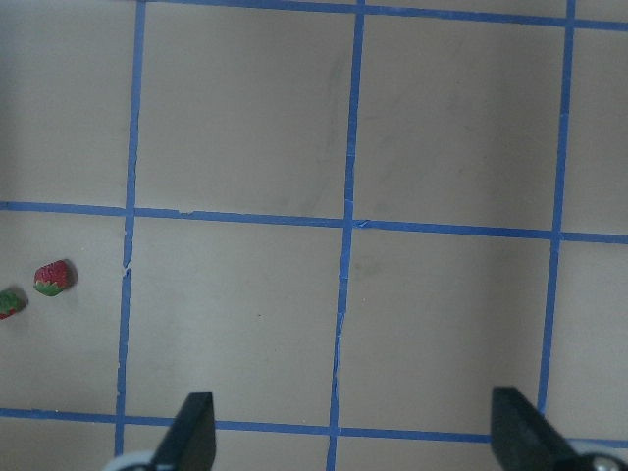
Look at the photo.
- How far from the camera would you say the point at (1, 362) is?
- Measured from the camera, the point at (1, 362) is 51.4 cm away.
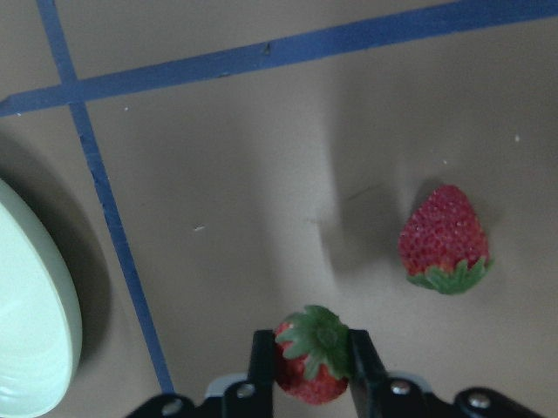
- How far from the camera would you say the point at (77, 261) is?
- Measured from the camera, the point at (77, 261) is 23.1 cm away.
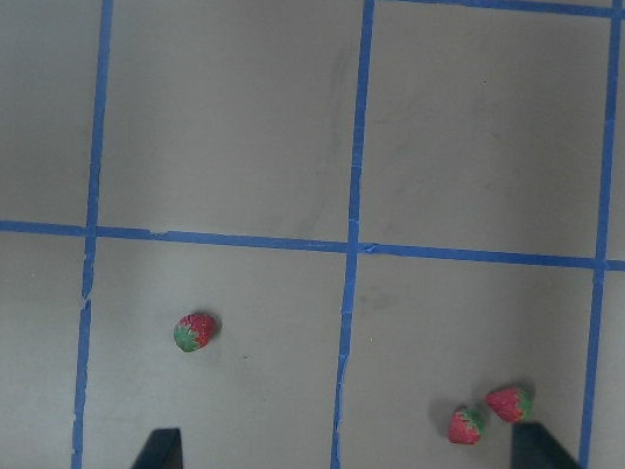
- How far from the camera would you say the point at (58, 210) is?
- Measured from the camera, the point at (58, 210) is 49.7 cm away.
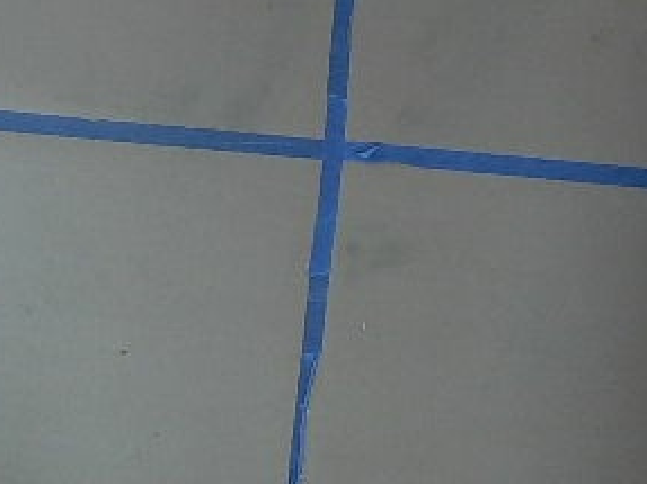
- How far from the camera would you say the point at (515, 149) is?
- Measured from the camera, the point at (515, 149) is 51.8 cm away.
